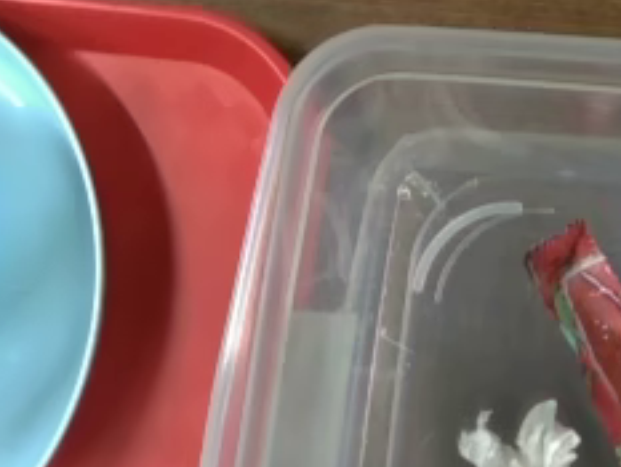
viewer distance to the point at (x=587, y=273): 226 mm
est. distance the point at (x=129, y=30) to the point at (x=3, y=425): 120 mm
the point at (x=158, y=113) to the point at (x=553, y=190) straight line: 120 mm
